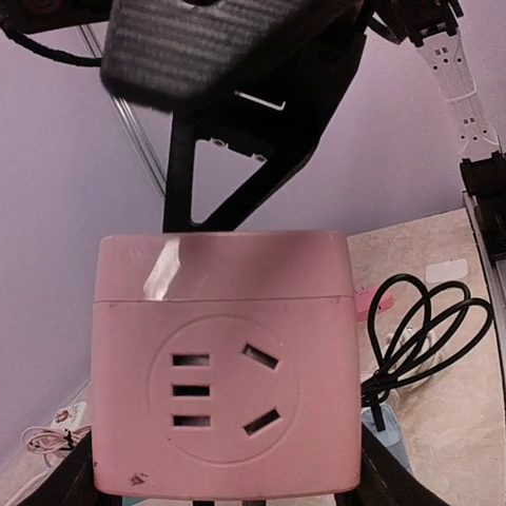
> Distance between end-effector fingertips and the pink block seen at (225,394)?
3.2 centimeters
